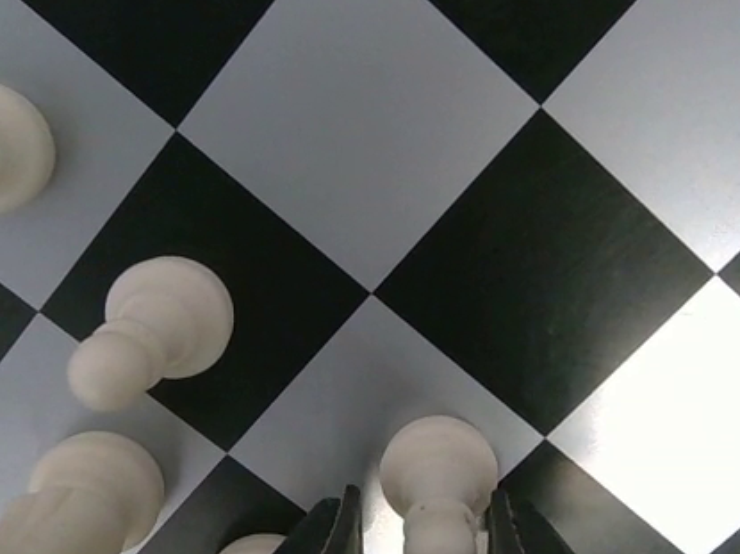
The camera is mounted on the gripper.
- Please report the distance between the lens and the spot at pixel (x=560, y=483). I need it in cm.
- The distance between the lens and the spot at pixel (x=560, y=483) is 9.6 cm.
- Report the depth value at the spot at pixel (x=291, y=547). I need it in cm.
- Measured from the camera, the spot at pixel (x=291, y=547) is 7.4 cm away.
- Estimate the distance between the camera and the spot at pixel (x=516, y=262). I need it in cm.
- The range from the camera to the spot at pixel (x=516, y=262) is 8.8 cm.
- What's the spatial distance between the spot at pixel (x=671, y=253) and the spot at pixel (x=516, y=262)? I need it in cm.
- The vector from the spot at pixel (x=671, y=253) to the spot at pixel (x=516, y=262) has a length of 2.0 cm.
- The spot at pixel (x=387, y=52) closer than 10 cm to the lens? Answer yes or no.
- Yes.
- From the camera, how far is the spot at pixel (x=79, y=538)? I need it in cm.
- The range from the camera to the spot at pixel (x=79, y=538) is 8.6 cm.
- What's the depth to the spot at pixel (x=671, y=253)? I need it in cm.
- In camera coordinates, the spot at pixel (x=671, y=253) has a depth of 8.6 cm.
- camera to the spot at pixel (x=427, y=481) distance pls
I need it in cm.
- The spot at pixel (x=427, y=481) sits 8.8 cm from the camera.
